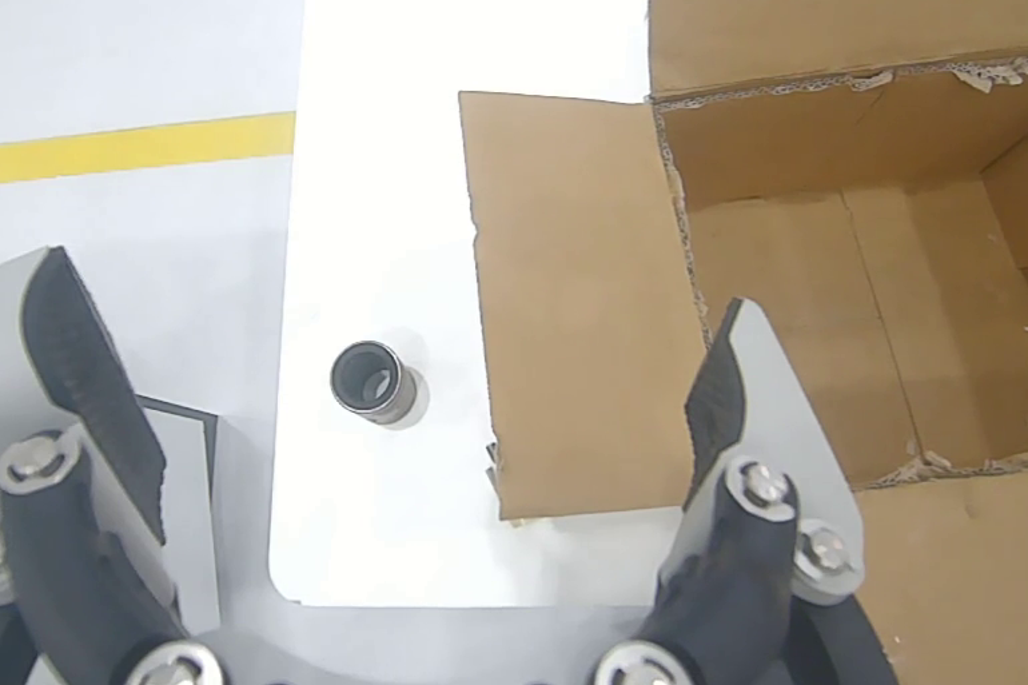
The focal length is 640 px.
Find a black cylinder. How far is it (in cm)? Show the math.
Location: (375, 382)
Edge pixels: (348, 410), (399, 359)
Span in the image = sqrt((399 - 348)^2 + (410 - 359)^2) = 72 px
True span ≈ 4.9 cm
Distance = focal length * true span / span in the image = 640 * 4.9 / 72 = 43.6 cm
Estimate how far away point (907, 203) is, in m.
0.501
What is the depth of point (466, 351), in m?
0.513
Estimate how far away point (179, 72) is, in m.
1.406
